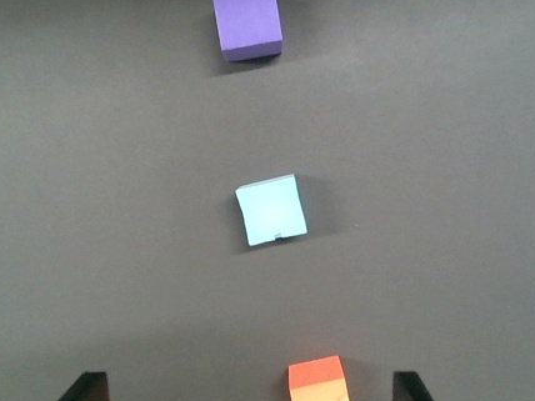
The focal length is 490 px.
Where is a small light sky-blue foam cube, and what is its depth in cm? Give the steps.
Position in the image: (268, 202)
Edges: (264, 181), (278, 238)
Size in the image = √((278 − 264)² + (238 − 181)²) = 59 px
Real size ≈ 6.3 cm
Depth = focal length × real size ÷ size in the image = 490 × 6.3 ÷ 59 = 52.3 cm
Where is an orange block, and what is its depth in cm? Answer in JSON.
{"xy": [318, 387], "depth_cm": 51.7}
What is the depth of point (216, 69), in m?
0.533
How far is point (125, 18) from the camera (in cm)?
52.8
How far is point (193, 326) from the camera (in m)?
0.569
